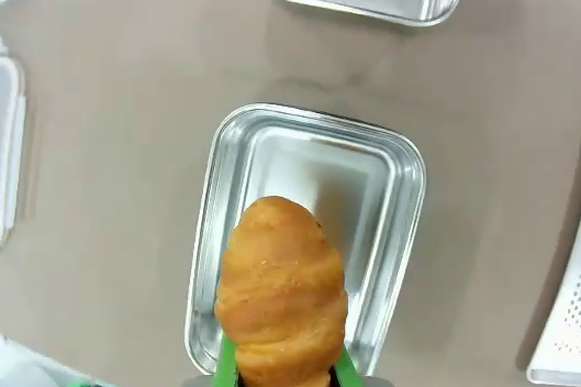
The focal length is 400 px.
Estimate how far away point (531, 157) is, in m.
0.25
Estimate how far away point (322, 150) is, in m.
0.27
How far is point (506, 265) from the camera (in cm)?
27.6
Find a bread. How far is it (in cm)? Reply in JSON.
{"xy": [282, 296], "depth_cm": 10.7}
